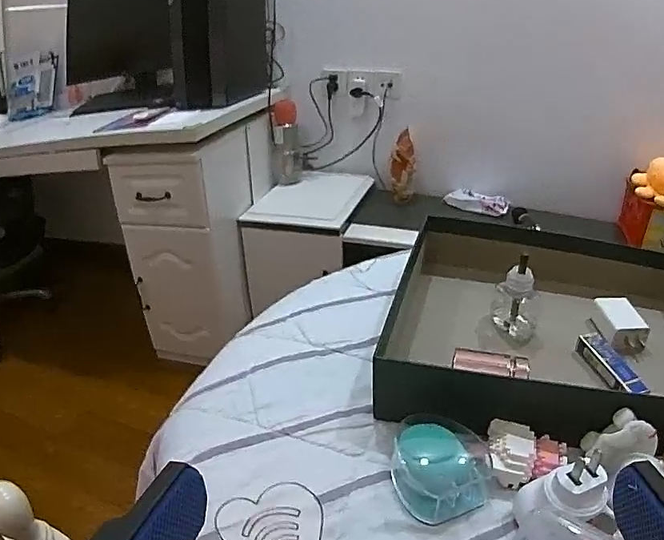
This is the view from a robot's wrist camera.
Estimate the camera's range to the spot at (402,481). Looks like 10.6in.
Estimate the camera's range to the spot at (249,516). Looks like 10.3in.
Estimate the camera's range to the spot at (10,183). Looks like 60.3in.
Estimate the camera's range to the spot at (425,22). Looks like 51.7in.
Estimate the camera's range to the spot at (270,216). Looks like 53.1in.
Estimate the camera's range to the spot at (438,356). Looks like 15.2in.
